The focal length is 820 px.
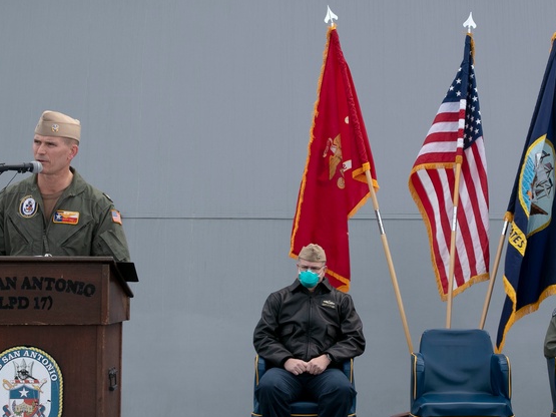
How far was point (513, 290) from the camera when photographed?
15.7 feet

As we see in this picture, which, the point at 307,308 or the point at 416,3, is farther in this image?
the point at 416,3

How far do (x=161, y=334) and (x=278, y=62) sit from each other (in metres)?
2.05

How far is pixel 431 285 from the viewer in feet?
18.2

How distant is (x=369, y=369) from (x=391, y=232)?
0.95 m

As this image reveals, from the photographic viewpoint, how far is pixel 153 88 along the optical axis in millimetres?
5904

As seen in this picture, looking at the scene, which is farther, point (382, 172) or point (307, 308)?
point (382, 172)

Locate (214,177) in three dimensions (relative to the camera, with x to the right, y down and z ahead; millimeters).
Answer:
(-430, -208, 5775)

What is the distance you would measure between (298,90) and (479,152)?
4.73 feet

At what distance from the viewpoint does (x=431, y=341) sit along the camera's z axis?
4.79 meters

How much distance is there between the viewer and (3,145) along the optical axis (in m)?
5.90

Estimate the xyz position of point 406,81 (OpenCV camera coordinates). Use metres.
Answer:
(0.91, -0.90, 5.81)

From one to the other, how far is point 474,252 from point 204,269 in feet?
6.05

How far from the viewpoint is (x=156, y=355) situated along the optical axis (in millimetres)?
5618

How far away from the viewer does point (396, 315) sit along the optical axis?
5551 mm

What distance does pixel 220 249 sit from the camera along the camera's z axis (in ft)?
18.7

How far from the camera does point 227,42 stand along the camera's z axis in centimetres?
591

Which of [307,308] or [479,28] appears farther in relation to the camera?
[479,28]

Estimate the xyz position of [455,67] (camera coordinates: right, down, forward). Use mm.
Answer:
(1258, -1000, 5811)

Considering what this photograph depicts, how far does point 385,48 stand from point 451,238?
1.57 meters

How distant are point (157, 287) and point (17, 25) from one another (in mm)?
2083
